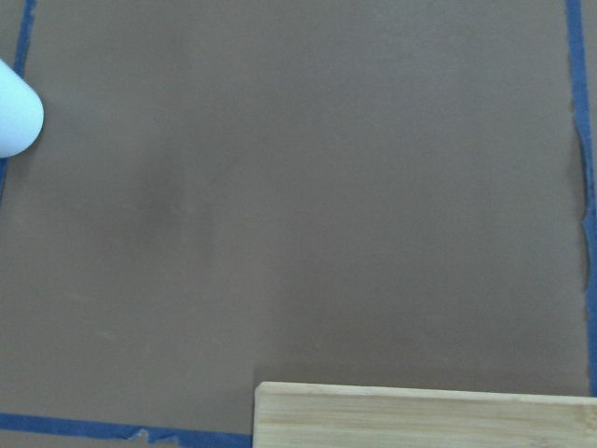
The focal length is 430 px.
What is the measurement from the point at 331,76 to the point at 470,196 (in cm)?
12.4

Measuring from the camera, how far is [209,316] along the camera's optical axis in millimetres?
280

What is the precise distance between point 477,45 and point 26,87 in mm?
310

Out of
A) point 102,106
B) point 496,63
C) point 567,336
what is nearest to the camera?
point 567,336

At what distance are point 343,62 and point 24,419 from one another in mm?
319

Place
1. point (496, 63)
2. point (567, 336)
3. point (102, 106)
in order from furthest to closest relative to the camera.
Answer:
point (102, 106) → point (496, 63) → point (567, 336)

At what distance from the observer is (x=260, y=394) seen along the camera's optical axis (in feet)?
0.826

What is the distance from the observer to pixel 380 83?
29.4 cm

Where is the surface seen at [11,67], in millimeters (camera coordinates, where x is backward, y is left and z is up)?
(-324, 218, 117)

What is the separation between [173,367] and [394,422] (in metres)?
0.140

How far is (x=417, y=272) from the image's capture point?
0.273 m

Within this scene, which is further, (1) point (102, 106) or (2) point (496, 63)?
(1) point (102, 106)

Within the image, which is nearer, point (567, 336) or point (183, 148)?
point (567, 336)

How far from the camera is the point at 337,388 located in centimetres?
25.3

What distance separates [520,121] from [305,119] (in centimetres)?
14.1

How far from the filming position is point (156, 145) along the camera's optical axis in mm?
303

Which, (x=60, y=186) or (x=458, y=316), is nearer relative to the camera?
(x=458, y=316)

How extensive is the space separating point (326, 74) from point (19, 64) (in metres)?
0.232

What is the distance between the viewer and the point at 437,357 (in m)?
0.263

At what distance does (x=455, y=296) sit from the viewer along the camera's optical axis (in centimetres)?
26.8

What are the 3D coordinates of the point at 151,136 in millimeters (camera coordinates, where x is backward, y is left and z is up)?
(-304, 104, 61)

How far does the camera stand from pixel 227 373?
0.893 ft

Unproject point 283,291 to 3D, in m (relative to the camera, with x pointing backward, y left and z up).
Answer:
(-0.278, 0.011, -0.045)
